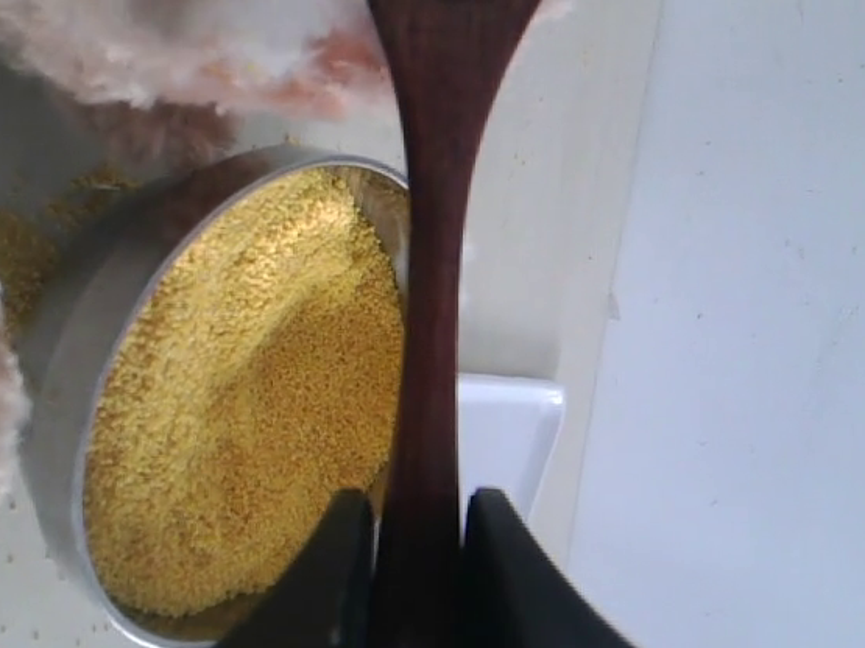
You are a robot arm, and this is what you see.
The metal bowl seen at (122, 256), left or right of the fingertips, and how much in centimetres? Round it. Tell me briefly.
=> For the metal bowl: 6 centimeters to the left.
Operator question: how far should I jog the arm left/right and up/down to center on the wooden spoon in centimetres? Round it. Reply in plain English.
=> 0 centimeters to the right and 7 centimeters up in the gripper frame.
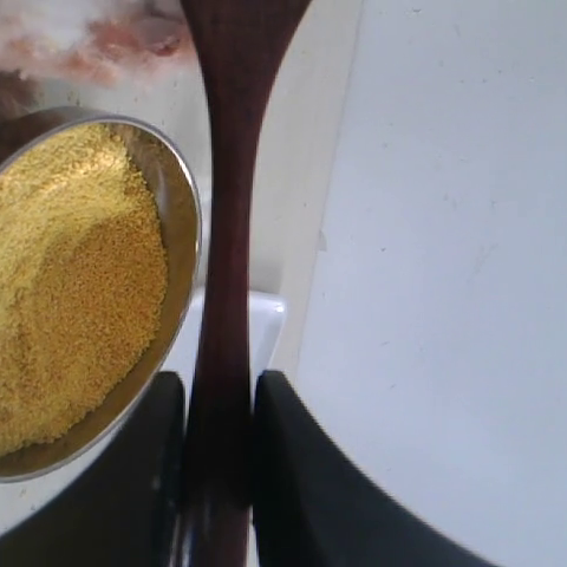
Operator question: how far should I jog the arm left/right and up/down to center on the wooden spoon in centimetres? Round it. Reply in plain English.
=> 0 centimeters to the right and 7 centimeters up in the gripper frame.
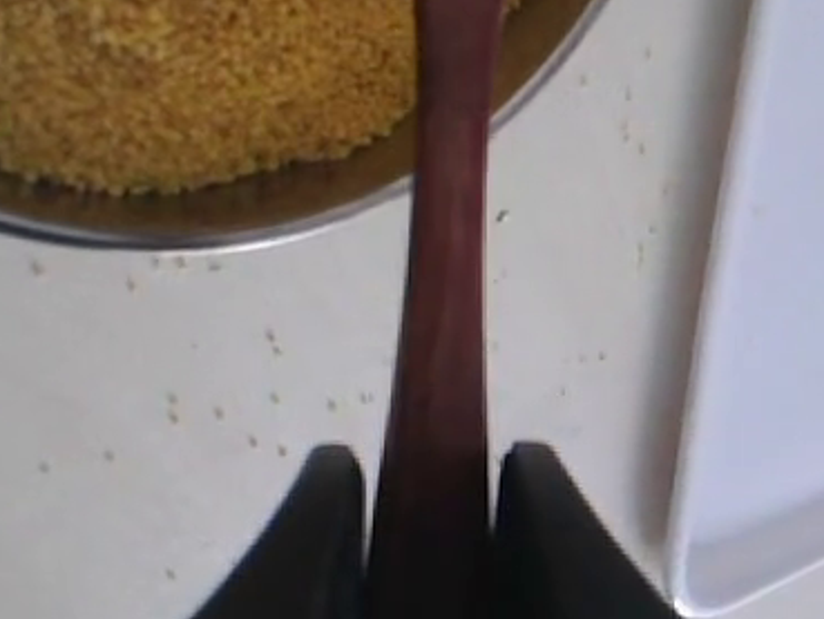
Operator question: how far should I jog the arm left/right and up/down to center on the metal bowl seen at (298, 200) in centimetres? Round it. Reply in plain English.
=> 2 centimeters to the left and 2 centimeters up in the gripper frame.
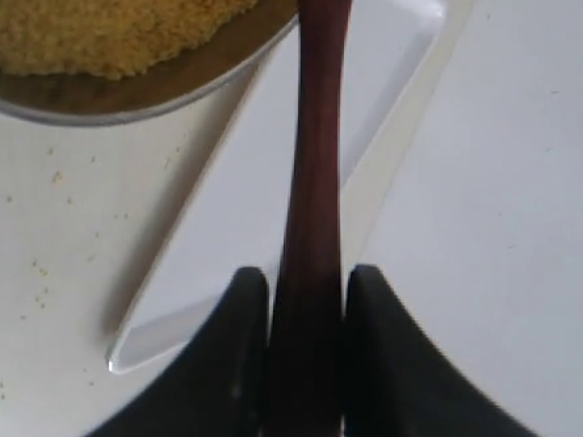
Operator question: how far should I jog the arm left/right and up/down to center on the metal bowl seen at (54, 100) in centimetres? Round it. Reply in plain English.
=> 5 centimeters to the left and 4 centimeters up in the gripper frame.
